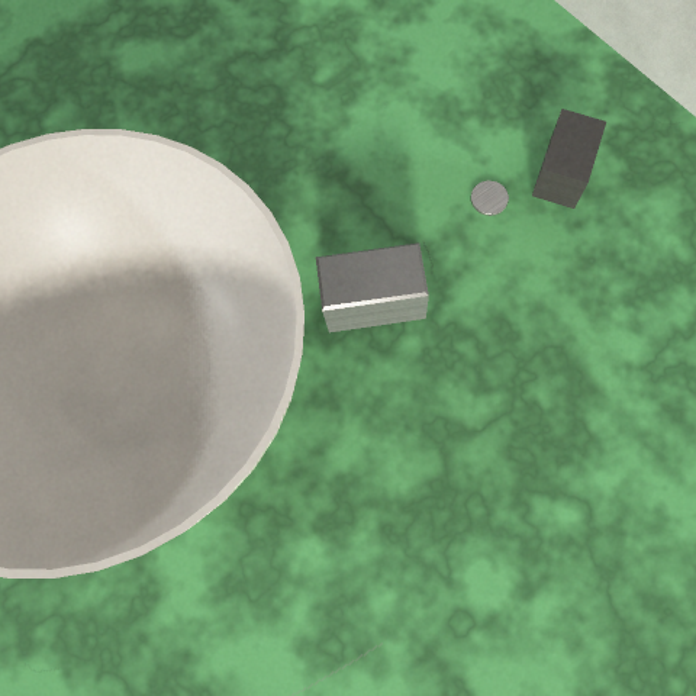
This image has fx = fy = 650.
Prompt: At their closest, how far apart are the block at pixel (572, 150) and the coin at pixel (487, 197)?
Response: 0.012 m

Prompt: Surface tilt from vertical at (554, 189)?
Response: 0°

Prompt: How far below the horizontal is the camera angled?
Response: 73°

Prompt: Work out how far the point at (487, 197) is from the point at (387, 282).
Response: 0.085 m

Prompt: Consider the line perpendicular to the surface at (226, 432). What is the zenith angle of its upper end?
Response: 40°

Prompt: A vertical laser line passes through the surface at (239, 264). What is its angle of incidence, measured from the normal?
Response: 52°

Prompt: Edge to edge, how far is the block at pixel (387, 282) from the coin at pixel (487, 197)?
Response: 0.046 m

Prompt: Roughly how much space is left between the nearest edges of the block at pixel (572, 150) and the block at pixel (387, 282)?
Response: 0.073 m

